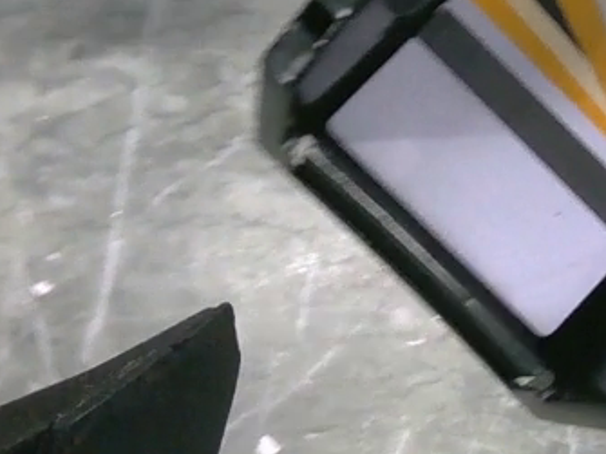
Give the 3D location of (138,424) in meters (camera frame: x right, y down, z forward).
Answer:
(-0.021, 0.026, 0.110)

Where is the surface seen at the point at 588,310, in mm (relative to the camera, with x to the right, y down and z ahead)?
(81, 24, 212)

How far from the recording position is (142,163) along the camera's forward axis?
0.29 meters

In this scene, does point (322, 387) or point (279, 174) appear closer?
point (279, 174)

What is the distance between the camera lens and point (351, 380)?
0.29 meters

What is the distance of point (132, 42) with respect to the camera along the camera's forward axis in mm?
278

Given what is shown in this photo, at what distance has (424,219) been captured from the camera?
0.22 m

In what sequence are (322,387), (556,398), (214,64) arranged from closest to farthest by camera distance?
(556,398) → (214,64) → (322,387)

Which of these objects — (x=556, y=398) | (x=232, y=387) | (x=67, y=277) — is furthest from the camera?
(x=67, y=277)

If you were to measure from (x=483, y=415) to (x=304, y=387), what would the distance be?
0.221ft

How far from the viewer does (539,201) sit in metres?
0.21

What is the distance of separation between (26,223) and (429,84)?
6.92 inches

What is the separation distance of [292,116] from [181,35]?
0.09 meters

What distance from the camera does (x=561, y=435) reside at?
26.1 cm

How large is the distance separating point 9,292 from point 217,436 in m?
0.21

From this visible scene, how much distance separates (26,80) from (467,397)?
0.19 metres

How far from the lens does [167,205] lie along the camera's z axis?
0.963 ft

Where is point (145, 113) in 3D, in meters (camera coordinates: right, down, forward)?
(-0.052, -0.039, 0.285)

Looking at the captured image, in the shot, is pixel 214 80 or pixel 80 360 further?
pixel 80 360

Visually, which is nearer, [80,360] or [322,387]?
[322,387]

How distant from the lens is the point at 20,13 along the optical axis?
0.958 feet

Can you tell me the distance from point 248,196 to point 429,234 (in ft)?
0.28

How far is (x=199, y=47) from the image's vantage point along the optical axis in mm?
269
